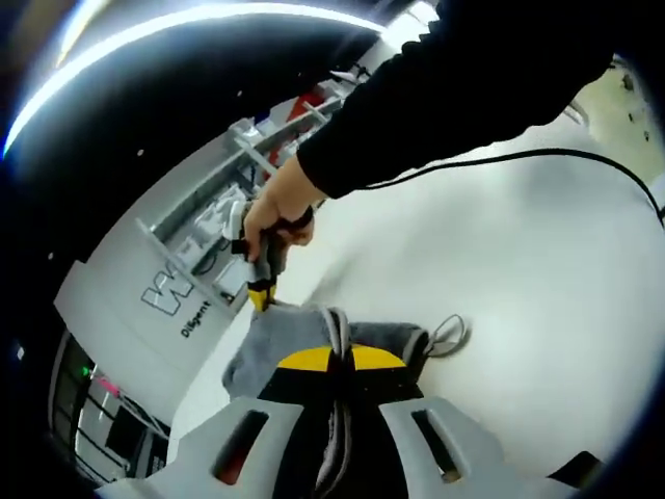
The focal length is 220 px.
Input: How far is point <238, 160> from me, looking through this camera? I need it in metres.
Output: 2.346 metres
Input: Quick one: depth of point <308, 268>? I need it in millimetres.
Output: 541 millimetres
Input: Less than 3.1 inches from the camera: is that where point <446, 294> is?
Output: No
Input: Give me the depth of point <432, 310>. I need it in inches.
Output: 6.5 inches
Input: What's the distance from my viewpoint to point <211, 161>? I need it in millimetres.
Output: 2616 millimetres
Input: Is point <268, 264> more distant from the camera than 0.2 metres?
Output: Yes
